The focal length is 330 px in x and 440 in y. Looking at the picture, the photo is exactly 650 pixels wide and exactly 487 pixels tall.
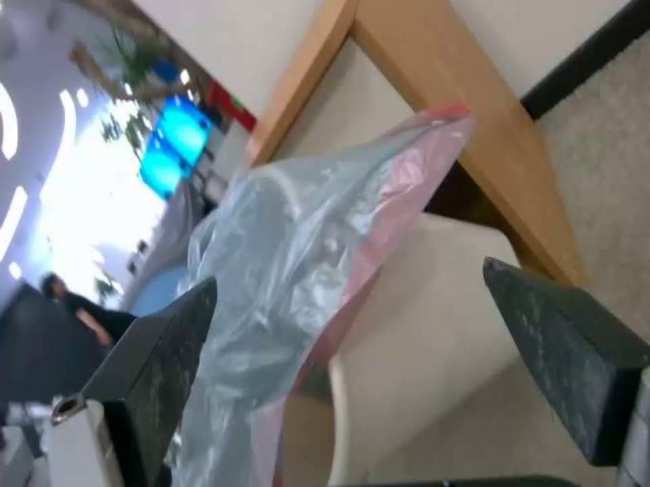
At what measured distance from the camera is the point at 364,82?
330 mm

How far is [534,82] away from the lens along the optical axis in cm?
65.5

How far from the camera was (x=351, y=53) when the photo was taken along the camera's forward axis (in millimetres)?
314

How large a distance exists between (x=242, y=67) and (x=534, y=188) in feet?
1.976

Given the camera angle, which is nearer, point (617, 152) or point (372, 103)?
point (372, 103)

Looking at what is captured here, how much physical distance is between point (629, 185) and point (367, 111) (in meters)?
0.448

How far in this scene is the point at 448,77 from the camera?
403 millimetres

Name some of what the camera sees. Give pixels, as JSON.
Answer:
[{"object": "trash can", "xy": [433, 325]}]

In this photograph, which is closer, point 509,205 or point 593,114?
point 509,205

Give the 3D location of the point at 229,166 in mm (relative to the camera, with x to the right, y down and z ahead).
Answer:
(-342, -207, 1157)

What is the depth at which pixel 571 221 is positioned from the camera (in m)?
0.545

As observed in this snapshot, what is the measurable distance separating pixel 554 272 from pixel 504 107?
223mm

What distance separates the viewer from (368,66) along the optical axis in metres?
0.319

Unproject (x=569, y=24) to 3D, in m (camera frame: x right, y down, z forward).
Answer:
(0.435, -0.299, 0.590)

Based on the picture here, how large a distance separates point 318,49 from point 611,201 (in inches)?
19.78

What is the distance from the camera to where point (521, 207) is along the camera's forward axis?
15.83 inches

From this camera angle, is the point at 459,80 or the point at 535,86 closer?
the point at 459,80

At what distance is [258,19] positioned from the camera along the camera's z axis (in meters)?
0.669
